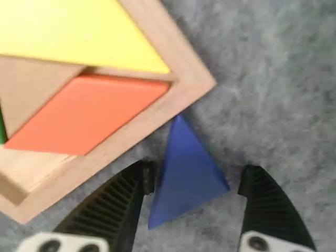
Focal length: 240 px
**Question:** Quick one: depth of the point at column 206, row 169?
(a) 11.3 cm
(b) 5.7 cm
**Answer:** (a)

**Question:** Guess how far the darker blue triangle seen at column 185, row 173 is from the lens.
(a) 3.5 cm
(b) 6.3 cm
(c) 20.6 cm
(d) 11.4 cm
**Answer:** (d)

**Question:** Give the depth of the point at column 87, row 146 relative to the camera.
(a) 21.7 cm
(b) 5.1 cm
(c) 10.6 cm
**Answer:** (c)

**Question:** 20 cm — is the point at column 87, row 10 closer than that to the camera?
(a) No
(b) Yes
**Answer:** (b)

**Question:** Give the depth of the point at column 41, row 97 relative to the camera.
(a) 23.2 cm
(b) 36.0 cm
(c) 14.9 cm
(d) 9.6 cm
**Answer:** (d)

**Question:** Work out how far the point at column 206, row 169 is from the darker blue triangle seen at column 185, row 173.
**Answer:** 1.0 cm

